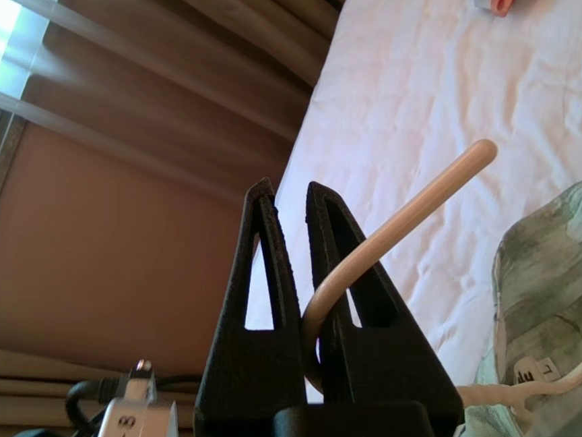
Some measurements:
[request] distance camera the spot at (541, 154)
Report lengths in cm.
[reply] 53.5 cm
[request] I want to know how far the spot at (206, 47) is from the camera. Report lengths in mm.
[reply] 1451 mm
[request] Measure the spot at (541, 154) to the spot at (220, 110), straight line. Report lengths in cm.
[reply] 116.7 cm
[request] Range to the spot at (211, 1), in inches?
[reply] 52.6 in
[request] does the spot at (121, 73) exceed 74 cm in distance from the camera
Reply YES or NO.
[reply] YES
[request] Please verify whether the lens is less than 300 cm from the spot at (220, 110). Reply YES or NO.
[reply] YES
